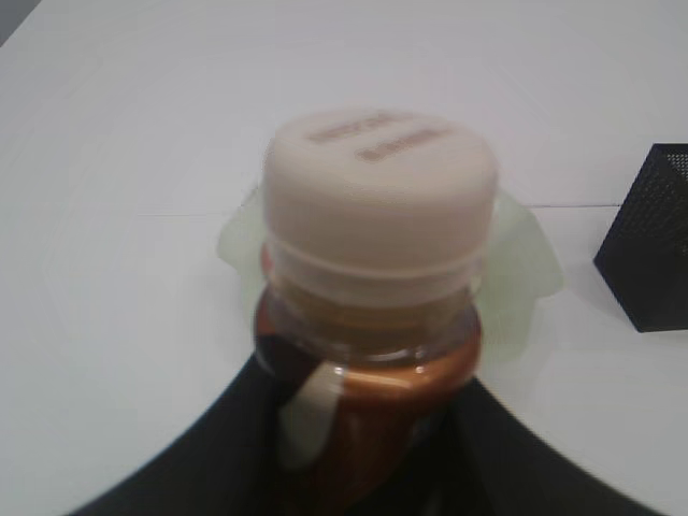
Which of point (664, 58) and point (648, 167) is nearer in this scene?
point (648, 167)

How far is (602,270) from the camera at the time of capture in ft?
1.305

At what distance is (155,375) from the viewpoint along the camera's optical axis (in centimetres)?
32.0

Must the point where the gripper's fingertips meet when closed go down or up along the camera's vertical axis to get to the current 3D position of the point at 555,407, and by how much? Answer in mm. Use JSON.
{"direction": "down", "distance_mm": 67}

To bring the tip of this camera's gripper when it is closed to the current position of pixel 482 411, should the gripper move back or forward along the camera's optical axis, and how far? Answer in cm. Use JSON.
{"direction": "back", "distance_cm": 3.3}

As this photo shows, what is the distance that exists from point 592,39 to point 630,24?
0.102 metres

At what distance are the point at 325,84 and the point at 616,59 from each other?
38.9 cm

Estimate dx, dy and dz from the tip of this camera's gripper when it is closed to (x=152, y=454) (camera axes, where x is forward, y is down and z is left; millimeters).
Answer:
(163, 82, 105)

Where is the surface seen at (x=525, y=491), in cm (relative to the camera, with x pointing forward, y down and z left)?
(6.5, 3.1, -2.2)

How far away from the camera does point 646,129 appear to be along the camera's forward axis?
564mm

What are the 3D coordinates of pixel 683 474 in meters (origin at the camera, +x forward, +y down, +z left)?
(0.286, 0.126, -0.182)

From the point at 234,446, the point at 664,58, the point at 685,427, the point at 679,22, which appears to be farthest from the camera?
the point at 679,22

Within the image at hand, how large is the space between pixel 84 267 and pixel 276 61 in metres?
0.375

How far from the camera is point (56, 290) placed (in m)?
0.367

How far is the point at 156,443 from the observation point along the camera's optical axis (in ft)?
0.945

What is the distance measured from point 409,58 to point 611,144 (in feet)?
0.878

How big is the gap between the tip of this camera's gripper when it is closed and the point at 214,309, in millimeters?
257

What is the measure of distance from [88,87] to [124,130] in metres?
0.107

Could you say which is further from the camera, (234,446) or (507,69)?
(507,69)

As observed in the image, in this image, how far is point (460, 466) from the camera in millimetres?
74

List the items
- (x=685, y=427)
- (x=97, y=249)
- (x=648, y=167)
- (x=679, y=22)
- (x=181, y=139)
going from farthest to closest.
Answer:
(x=679, y=22)
(x=181, y=139)
(x=97, y=249)
(x=648, y=167)
(x=685, y=427)

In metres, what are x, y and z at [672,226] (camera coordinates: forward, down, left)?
(0.326, -0.009, -0.200)

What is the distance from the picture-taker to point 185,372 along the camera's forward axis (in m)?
0.322

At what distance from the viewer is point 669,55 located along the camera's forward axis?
709mm

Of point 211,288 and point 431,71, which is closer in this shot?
point 211,288

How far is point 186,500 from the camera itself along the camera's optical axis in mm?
63

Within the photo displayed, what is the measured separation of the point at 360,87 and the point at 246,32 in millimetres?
208
